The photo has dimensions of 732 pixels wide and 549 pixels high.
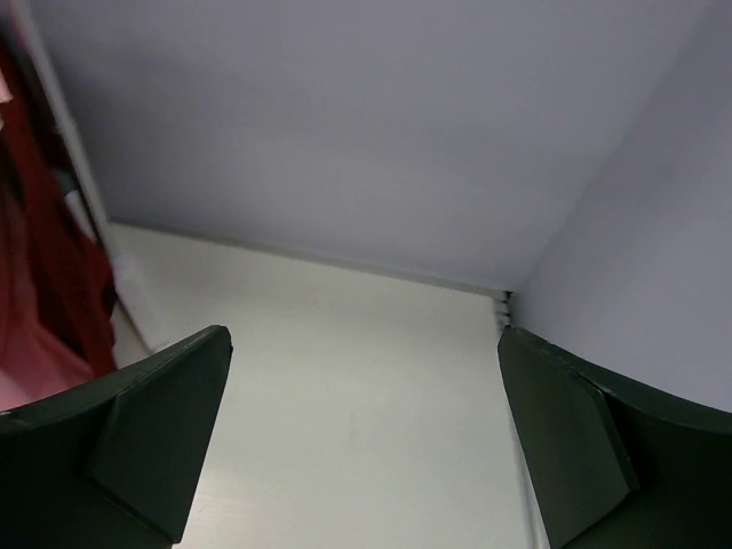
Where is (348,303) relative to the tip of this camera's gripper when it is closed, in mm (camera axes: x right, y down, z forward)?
(-22, 30, 588)

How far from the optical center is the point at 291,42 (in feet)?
1.84

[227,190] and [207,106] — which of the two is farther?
[227,190]

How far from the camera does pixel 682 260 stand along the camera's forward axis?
1.513ft

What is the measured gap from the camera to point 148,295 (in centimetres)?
67.3

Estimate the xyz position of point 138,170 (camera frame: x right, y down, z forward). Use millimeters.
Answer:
(-360, -164, 722)

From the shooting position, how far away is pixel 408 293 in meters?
0.78

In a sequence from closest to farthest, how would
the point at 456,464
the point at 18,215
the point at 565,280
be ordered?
the point at 18,215 < the point at 456,464 < the point at 565,280

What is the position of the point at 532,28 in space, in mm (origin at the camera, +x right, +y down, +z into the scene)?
(200, -287, 523)

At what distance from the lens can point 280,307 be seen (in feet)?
2.33

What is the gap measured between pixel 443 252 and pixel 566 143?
0.26 metres

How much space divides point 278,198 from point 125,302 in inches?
10.93

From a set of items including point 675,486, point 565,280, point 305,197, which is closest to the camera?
point 675,486

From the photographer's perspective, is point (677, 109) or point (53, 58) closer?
point (677, 109)

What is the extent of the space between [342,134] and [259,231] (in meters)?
0.25

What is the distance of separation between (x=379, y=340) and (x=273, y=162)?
317 millimetres

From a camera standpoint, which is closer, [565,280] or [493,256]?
[565,280]

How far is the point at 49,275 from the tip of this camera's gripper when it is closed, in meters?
0.35

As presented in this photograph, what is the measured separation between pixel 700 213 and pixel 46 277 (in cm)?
62.1

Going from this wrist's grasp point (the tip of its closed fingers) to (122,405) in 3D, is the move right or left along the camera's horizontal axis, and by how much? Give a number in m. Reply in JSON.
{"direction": "left", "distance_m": 0.046}

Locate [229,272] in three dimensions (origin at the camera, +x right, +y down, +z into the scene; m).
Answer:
(-0.216, 0.000, 0.735)

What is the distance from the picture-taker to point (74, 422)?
0.237 feet

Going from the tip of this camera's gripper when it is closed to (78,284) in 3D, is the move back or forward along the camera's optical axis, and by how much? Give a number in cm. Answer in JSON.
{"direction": "forward", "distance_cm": 23.3}

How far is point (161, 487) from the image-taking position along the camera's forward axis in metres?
0.10

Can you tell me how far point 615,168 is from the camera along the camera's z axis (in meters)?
0.60

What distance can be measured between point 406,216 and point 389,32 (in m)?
0.28

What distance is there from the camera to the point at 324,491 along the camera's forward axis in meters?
0.54
